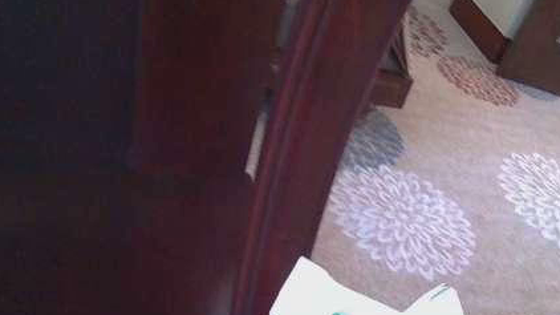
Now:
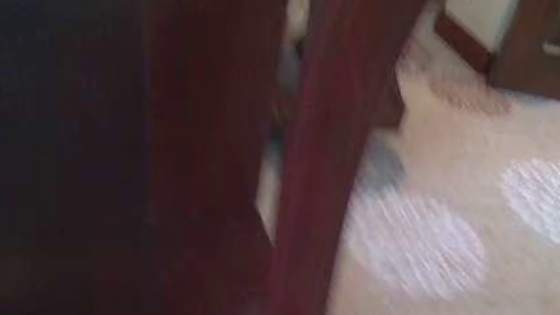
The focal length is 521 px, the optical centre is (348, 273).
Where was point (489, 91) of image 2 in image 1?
[498, 80]
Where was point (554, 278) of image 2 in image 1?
[540, 274]
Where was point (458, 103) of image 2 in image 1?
[465, 88]
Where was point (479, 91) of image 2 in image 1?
[488, 78]
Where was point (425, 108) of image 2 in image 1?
[431, 88]
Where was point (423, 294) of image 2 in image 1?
[408, 275]
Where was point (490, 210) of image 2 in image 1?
[484, 199]
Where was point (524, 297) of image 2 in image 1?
[509, 289]
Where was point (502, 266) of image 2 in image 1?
[490, 256]
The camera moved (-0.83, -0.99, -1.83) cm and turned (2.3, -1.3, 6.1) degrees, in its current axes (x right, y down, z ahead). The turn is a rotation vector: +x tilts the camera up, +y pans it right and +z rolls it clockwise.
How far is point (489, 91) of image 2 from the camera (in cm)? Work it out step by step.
Match in image 1: (498, 80)
Lens distortion: small
Without the rotation = (498, 80) rotated by (-2.3, 1.3, -6.1) degrees = (488, 87)
Parallax in y = 87 - 91 = -4 px, too small to triangulate
Depth by eye ≈ 179.7 cm
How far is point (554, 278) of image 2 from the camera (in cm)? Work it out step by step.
Match in image 1: (540, 274)
Lens distortion: small
Without the rotation = (540, 274) rotated by (-2.3, 1.3, -6.1) degrees = (554, 274)
Parallax in y = 274 - 278 = -4 px, too small to triangulate
Depth by eye ≈ 110.8 cm
